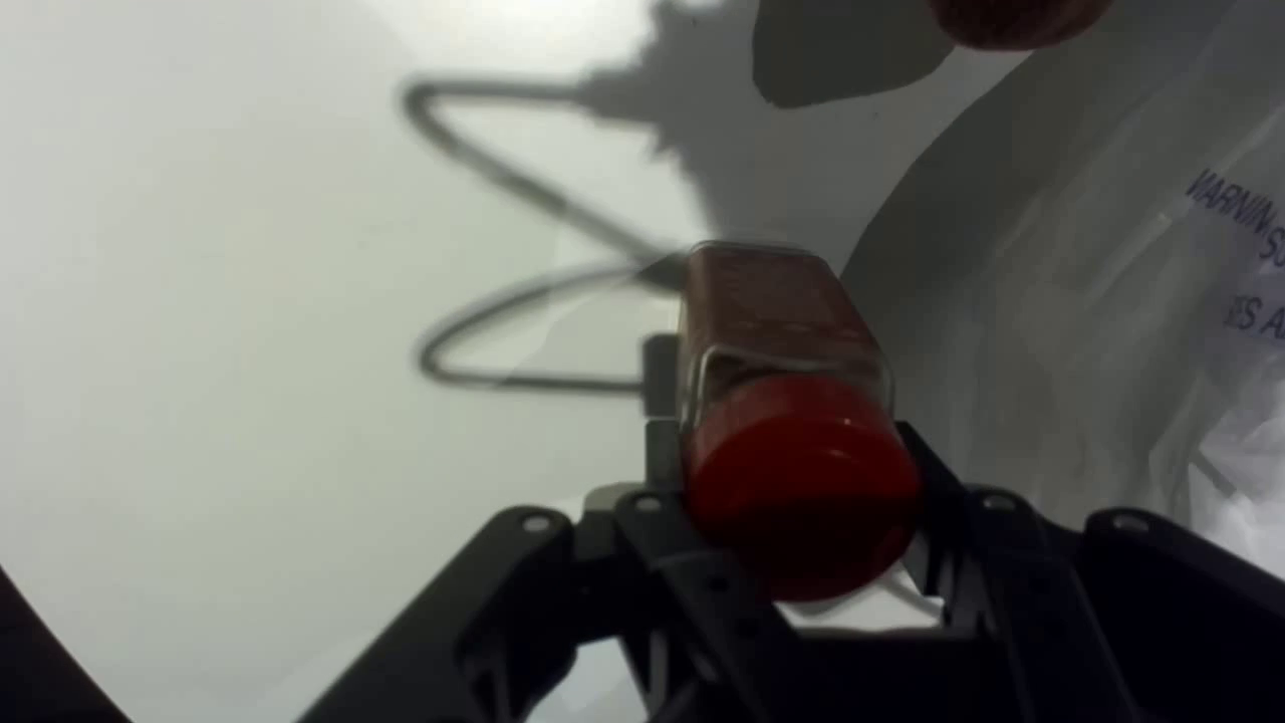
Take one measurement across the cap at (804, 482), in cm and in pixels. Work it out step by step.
Physical span: about 4.3 cm
Edge pixels: (721, 399), (888, 566)
Apparent span = sqrt((888 - 721)^2 + (566 - 399)^2) = 236 px
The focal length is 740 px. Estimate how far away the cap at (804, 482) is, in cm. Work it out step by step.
Distance from the camera = focal length * physical span / apparent span = 740 * 4.3 / 236 = 13.5 cm
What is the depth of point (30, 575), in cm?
29.2
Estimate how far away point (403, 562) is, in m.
0.285
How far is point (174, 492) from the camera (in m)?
0.273
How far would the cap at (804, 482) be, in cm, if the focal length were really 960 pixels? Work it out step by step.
Distance from the camera = focal length * physical span / apparent span = 960 * 4.3 / 236 = 17.5 cm
